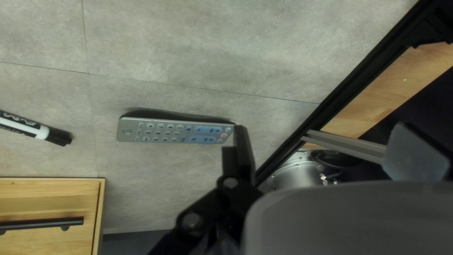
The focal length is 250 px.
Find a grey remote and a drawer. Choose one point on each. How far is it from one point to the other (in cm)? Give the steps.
Grey remote: at (170, 128), depth ≈ 31.8 cm
Drawer: at (36, 198), depth ≈ 38.9 cm
Gap across the image ≈ 24.4 cm
Depth gap = 38.9 - 31.8 = 7.1 cm
Total distance = √(gap across the image² + depth gap²) = √(24.4² + 7.1²) = 25.4 cm
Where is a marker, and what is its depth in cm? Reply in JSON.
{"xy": [16, 124], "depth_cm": 28.4}
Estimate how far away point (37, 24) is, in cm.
21.1
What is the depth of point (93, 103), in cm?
29.5
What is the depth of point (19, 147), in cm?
34.2
